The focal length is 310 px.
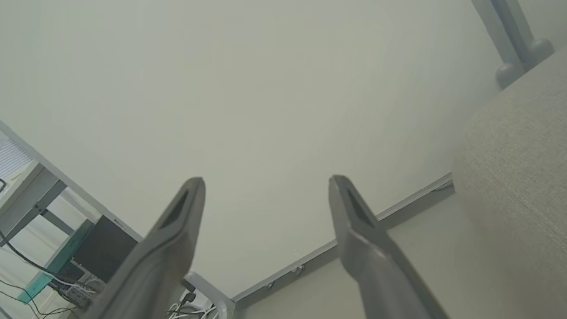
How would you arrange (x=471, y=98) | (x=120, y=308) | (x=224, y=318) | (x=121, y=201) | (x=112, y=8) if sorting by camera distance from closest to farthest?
(x=120, y=308), (x=112, y=8), (x=471, y=98), (x=121, y=201), (x=224, y=318)

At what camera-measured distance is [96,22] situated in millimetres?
599

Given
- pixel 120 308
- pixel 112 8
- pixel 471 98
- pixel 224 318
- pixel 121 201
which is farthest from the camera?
pixel 224 318

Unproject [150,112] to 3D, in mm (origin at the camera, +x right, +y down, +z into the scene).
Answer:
(-305, -107, 684)

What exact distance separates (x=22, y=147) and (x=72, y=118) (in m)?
0.145

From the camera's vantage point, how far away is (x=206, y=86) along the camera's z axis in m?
0.660

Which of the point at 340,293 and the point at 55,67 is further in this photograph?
the point at 340,293

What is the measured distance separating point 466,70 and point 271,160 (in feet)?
1.493

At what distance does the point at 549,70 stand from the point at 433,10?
11.51 inches

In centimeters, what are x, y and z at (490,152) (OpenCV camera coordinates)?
(23.7, -0.8, 36.3)

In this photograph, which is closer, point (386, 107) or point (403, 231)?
point (386, 107)

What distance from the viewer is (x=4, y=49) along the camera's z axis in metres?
0.616

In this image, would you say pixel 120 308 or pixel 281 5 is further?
pixel 281 5

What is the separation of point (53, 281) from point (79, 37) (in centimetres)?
128.0

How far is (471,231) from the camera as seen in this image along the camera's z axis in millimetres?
699

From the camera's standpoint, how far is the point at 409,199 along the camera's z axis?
0.790 metres

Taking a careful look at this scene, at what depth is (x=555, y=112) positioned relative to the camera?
31.8 centimetres

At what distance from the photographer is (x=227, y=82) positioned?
2.156ft

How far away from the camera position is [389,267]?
73mm

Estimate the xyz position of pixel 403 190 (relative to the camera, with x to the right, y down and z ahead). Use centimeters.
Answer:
(29.6, 7.7, 77.8)

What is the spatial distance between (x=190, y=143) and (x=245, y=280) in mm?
464

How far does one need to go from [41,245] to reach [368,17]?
9.845 ft

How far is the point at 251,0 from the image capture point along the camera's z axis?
0.589m
